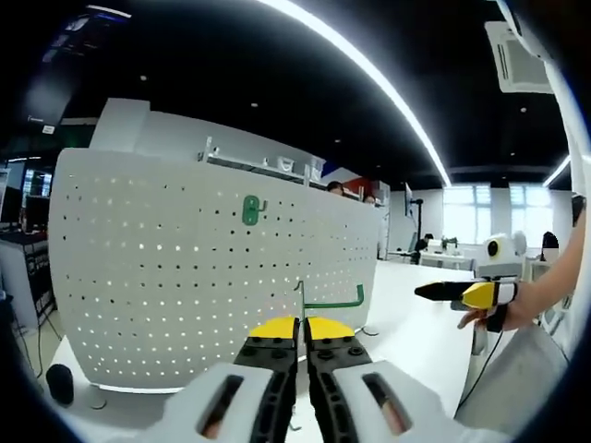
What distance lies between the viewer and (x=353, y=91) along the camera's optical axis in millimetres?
2005

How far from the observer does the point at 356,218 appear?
1.495ft

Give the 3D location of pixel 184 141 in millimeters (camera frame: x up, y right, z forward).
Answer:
(1181, -1611, 2245)

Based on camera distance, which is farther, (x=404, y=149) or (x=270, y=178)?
(x=404, y=149)

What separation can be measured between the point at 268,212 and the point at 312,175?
272.5cm

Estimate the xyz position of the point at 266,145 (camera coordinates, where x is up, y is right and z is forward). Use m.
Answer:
(1.349, -0.535, 3.088)

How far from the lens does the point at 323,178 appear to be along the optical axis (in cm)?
396.8

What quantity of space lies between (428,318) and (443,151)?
4.067 meters

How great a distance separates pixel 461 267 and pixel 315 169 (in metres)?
3.456

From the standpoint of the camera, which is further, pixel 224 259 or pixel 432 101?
pixel 432 101

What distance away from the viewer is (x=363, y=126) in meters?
2.777

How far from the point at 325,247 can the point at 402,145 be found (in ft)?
12.290

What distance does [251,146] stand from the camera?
2.916 meters

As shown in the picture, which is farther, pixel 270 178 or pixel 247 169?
pixel 247 169

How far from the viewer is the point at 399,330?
482mm

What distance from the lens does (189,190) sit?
22.5 centimetres

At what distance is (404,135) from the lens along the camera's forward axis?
2826 mm

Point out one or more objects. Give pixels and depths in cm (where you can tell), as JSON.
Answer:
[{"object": "white perforated mounting plate", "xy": [175, 277], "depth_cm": 21.5}, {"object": "green hook assembly", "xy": [332, 305]}]
